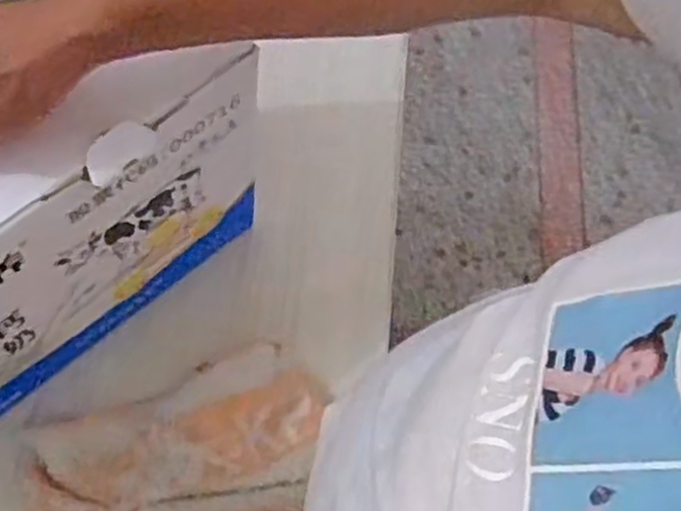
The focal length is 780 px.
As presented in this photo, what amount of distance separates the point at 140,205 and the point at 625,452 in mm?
290

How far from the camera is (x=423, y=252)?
1.37 m

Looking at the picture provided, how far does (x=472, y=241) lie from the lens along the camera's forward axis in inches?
54.25

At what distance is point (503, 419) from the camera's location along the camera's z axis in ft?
0.93

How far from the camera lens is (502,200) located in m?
1.43

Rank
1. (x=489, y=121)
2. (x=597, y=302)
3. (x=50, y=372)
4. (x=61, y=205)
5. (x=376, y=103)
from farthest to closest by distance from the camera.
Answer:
1. (x=489, y=121)
2. (x=376, y=103)
3. (x=50, y=372)
4. (x=61, y=205)
5. (x=597, y=302)

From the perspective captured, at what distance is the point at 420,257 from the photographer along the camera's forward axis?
1.37 meters

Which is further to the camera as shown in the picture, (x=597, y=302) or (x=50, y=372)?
(x=50, y=372)

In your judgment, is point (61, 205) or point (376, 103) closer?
point (61, 205)

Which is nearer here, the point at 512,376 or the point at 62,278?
the point at 512,376

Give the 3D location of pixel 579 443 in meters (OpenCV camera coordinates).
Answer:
(0.071, 0.058, 0.251)

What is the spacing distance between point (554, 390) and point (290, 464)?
0.29 m

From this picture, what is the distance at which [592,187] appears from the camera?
1.42 m

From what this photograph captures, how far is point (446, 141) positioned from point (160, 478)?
3.420ft

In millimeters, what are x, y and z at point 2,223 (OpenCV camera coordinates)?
(-162, -15, 353)

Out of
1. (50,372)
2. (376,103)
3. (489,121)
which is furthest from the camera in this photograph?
(489,121)

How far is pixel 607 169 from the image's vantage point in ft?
4.65

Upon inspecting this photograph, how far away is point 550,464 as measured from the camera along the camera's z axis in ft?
0.85

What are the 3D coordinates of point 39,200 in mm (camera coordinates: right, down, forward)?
(-145, -26, 358)

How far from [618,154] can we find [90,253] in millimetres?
1152

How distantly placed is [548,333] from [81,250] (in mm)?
260

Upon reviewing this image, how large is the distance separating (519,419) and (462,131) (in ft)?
3.89

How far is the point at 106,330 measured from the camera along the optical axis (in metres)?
0.54
